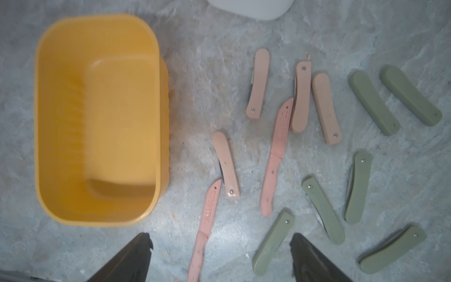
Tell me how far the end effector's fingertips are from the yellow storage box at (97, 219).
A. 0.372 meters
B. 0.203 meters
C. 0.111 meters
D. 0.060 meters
B. 0.203 meters
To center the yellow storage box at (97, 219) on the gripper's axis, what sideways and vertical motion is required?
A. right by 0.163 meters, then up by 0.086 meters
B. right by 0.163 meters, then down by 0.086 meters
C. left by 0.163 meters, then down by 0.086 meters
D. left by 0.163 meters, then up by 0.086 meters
C. left by 0.163 meters, then down by 0.086 meters
